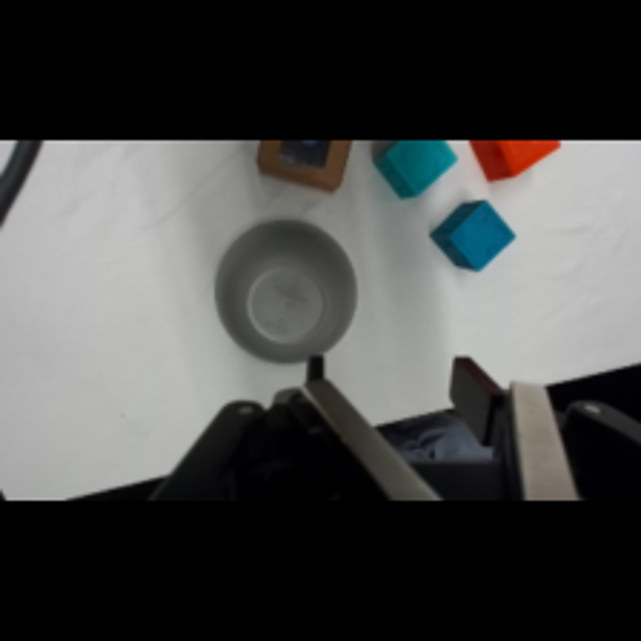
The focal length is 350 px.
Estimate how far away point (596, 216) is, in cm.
44.5
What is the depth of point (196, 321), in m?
0.430
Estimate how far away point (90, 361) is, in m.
0.430
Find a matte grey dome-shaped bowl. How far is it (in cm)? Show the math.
Position in the image: (284, 290)
Edge pixels: (287, 221), (287, 361)
Apparent size = 361 - 221 = 140 px
Actual size: about 16.8 cm
Distance from the camera = focal length * actual size / apparent size = 350 * 16.8 / 140 = 42.0 cm
